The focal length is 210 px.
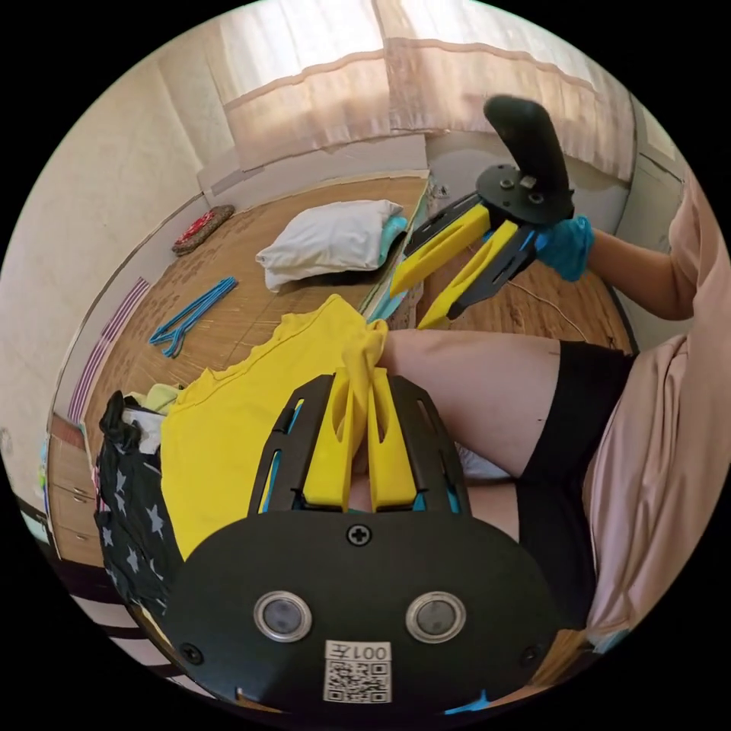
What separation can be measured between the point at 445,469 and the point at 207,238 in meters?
2.13

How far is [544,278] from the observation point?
1.12 meters

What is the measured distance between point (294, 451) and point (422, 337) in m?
0.25

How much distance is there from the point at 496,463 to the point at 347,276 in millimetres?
513

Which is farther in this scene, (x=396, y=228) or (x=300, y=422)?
(x=396, y=228)

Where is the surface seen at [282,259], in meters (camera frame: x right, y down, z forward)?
(-0.199, -0.259, 0.436)

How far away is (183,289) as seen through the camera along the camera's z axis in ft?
2.81

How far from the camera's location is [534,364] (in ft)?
0.72

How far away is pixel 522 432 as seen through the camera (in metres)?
0.21

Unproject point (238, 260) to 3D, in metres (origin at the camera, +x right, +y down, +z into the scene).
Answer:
(-0.589, -0.506, 0.796)

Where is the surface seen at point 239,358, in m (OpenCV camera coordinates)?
(-0.304, -0.030, 0.454)

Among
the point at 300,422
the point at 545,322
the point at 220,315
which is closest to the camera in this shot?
the point at 300,422

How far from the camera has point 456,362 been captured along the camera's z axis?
25.4 centimetres

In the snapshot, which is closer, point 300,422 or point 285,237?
point 300,422

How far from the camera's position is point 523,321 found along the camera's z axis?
1.00 m

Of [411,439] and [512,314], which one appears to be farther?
[512,314]

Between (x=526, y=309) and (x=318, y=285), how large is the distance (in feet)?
3.90

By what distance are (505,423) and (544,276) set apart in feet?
5.26

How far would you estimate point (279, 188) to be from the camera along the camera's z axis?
122.3 cm

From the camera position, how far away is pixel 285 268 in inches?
18.07

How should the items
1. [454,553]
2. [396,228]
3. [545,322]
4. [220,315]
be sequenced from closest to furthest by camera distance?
[454,553] → [396,228] → [220,315] → [545,322]

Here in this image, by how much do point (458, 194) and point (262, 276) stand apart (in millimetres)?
1477

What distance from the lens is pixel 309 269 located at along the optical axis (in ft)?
1.51
